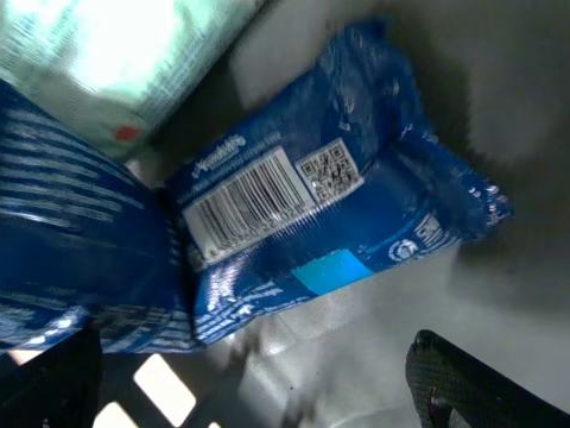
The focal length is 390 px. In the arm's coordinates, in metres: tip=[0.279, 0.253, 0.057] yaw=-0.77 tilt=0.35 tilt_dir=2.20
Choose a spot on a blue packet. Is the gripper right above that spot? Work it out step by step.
Blue packet: at (327, 195)
Where the gripper would land: (269, 310)
Gap right in the image ≈ 0.014 m
Gap up in the image ≈ 0.037 m
Image right, in the arm's axes = (cos(yaw), sin(yaw)) = (cos(-0.77), sin(-0.77)) = (0.718, -0.696)
Image up, in the arm's axes = (-sin(yaw), cos(yaw)) = (0.696, 0.718)
Move = gap right × image right + gap up × image up = 0.014 × (0.718, -0.696) + 0.037 × (0.696, 0.718) = (0.036, 0.017) m
Goal = tip + move = (0.279, 0.253) + (0.036, 0.017) = (0.315, 0.270) m
Length of the move = √(0.036² + 0.017²) = 0.040 m
Lined up (within 0.02 m)? 0.040 ≥ 0.02, so no
